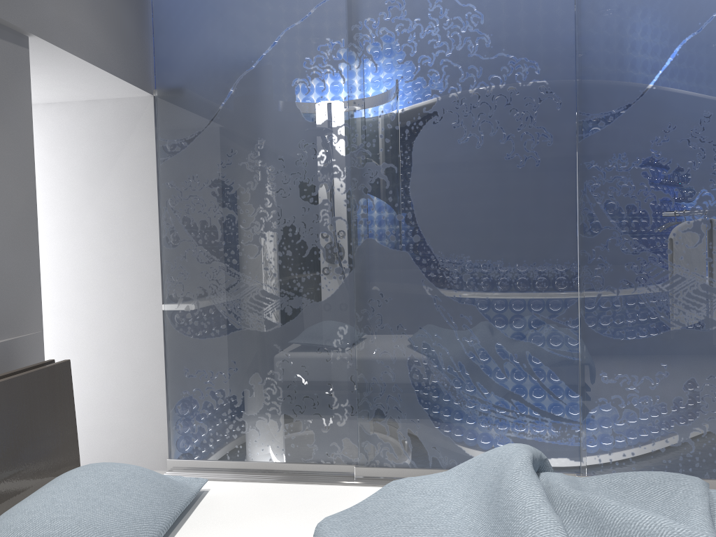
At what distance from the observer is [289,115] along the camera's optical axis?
10.2 feet

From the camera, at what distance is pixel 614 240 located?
2.86m

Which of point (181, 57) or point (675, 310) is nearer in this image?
point (675, 310)

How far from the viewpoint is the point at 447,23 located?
2.95m

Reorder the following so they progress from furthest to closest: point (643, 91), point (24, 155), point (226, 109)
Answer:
point (226, 109)
point (643, 91)
point (24, 155)

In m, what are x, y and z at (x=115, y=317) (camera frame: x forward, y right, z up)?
(3.35, -1.31, -0.27)

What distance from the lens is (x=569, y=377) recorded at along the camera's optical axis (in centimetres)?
294

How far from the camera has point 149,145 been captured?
129 inches

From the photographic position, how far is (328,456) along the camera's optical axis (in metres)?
3.17

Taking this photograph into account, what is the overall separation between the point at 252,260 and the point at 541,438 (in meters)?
1.68

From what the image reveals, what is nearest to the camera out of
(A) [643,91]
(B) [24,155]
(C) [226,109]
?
(B) [24,155]

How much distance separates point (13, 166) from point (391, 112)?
1.65 m

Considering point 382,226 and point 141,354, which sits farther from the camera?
point 141,354

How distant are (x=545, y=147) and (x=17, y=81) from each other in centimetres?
221

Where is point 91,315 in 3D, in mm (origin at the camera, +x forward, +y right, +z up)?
(3367, -1448, -256)

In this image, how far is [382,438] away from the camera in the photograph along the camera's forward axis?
310 centimetres

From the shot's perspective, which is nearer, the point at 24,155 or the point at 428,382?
the point at 24,155

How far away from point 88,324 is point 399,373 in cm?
171

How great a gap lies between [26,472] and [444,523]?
1276 millimetres

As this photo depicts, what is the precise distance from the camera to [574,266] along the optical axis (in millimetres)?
2912

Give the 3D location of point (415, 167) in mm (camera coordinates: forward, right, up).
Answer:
(3009, 280, 490)

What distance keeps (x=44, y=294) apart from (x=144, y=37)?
1.49m

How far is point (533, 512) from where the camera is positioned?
1404 millimetres
